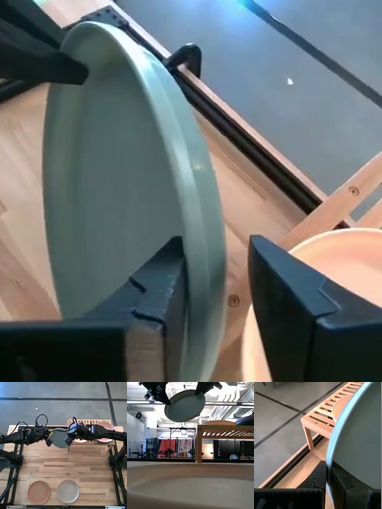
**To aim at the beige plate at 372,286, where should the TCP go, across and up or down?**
right by 12.5 centimeters and down by 9.8 centimeters

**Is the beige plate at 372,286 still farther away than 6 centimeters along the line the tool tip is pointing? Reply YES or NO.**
YES

